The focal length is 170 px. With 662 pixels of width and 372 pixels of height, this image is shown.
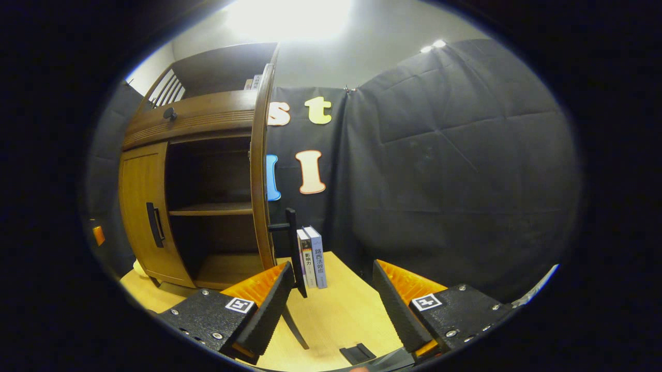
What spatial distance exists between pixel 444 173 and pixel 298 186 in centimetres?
82.5

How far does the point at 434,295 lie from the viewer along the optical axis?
0.06 metres

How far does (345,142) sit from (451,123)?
2.388 feet

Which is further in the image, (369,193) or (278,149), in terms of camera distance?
(278,149)

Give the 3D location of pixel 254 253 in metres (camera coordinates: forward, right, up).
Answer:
(0.620, -0.342, -0.316)

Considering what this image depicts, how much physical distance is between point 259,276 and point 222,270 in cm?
52.3

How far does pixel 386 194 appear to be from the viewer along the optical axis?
71.3cm

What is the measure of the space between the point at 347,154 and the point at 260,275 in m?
1.01

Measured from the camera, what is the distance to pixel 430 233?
1.689ft

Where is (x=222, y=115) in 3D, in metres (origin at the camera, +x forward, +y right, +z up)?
(0.319, -0.285, 0.218)

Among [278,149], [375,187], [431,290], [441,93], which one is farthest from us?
[278,149]

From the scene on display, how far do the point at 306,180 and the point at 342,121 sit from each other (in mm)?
563

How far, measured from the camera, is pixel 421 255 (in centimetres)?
52.8

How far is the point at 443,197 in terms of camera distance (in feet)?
1.61

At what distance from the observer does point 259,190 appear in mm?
126

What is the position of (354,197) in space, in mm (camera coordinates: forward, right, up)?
(890, 114, -45)

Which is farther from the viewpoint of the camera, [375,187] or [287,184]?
[287,184]

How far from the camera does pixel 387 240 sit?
0.67 meters

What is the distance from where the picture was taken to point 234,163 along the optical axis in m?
0.60

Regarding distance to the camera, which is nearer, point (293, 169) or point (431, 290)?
point (431, 290)

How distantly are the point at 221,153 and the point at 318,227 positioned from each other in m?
0.78

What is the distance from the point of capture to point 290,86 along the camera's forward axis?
3.447 feet

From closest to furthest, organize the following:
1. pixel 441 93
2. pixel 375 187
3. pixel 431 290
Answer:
1. pixel 431 290
2. pixel 441 93
3. pixel 375 187
